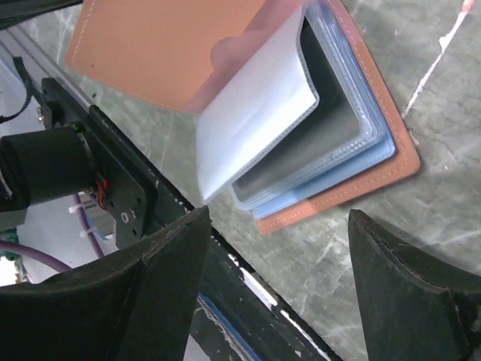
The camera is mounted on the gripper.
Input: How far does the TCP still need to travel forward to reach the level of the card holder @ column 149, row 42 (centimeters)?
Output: 5.9 centimeters.
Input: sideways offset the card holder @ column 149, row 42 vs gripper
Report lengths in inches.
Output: 2.3 inches left.
